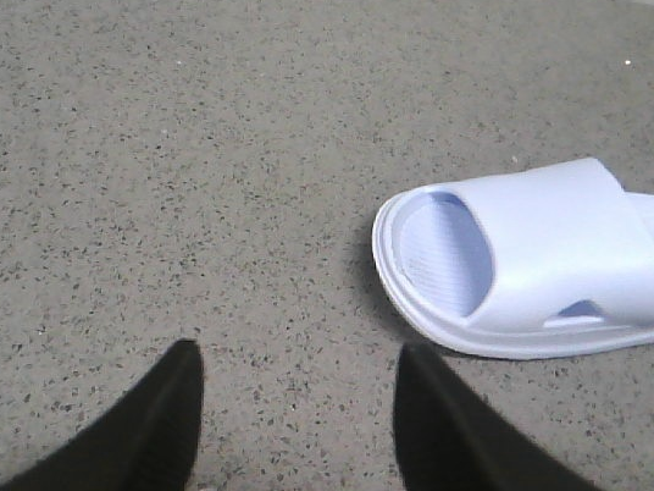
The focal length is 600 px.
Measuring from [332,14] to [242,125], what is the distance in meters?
0.151

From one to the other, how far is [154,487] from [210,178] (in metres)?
0.244

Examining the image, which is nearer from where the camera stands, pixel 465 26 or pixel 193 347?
pixel 193 347

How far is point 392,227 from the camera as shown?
285 mm

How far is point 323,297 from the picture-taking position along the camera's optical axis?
292 millimetres

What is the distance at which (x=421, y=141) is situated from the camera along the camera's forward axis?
15.00 inches

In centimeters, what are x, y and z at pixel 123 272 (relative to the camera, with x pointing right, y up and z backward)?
(-9.3, -1.2, -27.3)

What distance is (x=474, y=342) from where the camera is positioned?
276 millimetres

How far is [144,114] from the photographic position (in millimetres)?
336

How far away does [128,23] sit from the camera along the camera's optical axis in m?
0.380

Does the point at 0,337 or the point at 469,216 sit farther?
the point at 469,216

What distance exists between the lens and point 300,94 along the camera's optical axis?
380mm

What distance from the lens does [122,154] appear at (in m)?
0.314

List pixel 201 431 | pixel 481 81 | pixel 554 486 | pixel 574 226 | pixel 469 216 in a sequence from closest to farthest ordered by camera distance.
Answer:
1. pixel 554 486
2. pixel 201 431
3. pixel 574 226
4. pixel 469 216
5. pixel 481 81

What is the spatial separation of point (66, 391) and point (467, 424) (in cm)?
19.5

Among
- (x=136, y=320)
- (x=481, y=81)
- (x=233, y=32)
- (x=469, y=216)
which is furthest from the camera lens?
(x=481, y=81)

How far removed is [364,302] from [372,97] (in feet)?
0.530

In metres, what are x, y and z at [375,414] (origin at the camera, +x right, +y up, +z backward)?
(0.020, -0.072, -0.263)

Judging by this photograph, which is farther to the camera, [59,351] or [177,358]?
[59,351]

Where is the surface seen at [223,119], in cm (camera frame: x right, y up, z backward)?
(-6.1, 7.4, -34.9)

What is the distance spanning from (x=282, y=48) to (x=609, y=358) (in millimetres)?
272

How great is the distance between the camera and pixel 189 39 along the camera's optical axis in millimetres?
386

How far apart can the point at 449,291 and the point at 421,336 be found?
0.088ft
